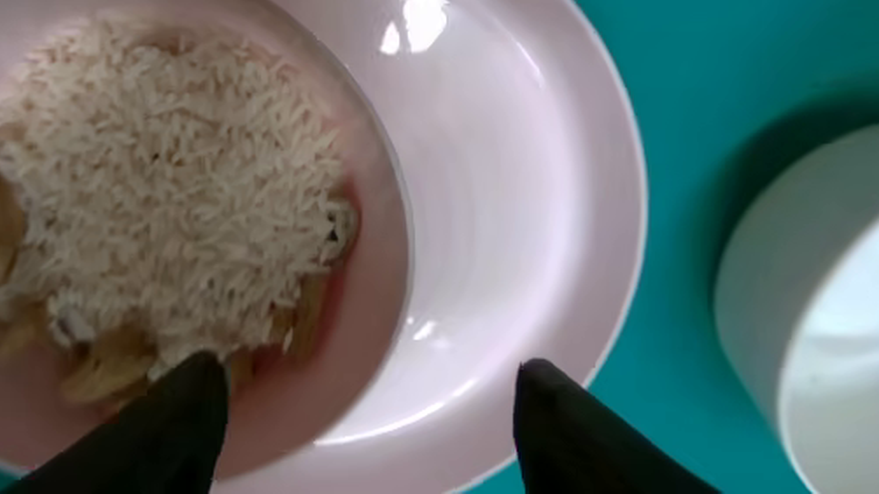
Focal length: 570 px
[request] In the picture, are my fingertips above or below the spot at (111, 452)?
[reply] above
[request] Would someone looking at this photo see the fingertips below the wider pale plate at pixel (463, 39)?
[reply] yes
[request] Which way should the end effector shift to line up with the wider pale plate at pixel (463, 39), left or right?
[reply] right
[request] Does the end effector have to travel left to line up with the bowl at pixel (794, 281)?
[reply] no
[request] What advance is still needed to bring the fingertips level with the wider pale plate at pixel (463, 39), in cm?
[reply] ~7.6 cm
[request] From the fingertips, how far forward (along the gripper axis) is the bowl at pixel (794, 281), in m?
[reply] ~0.043 m
